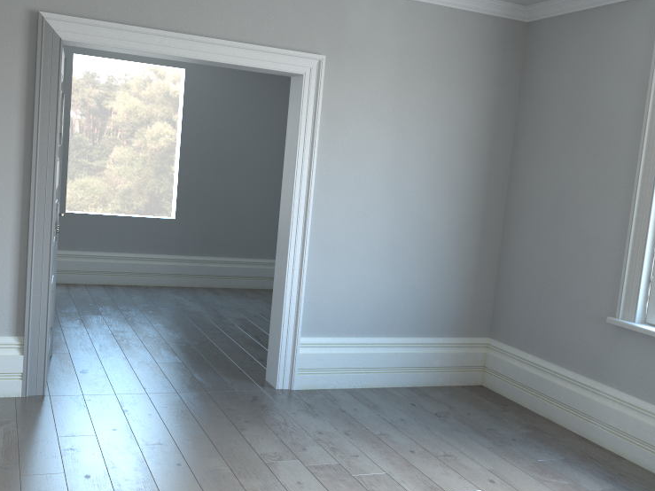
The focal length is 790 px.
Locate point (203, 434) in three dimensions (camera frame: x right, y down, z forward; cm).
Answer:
(-67, 103, 424)

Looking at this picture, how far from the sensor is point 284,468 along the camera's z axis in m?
3.87

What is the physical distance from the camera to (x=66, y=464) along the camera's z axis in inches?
144

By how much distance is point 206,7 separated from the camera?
4770 mm

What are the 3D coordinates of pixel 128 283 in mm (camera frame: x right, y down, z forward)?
(-2211, 421, 8754)

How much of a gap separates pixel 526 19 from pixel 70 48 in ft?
16.1

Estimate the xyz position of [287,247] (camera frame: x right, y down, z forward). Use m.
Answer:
(-0.26, 0.02, 5.15)

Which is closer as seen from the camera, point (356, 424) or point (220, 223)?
point (356, 424)

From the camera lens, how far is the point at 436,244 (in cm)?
558

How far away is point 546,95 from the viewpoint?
5395 mm

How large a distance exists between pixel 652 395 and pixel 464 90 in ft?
7.85

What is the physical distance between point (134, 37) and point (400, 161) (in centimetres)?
191

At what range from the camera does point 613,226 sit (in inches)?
186

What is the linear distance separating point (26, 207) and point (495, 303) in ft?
10.8

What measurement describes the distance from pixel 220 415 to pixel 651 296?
2.59m

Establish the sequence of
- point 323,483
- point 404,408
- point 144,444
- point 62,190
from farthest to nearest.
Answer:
point 62,190
point 404,408
point 144,444
point 323,483

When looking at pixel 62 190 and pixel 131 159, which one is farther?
pixel 131 159

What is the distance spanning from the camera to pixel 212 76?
8.87 m

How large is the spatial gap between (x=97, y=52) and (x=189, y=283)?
2.68m

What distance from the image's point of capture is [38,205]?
4.52m

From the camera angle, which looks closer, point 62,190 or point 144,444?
point 144,444

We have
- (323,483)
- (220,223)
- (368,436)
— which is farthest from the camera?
(220,223)

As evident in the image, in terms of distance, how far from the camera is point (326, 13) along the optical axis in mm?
5059
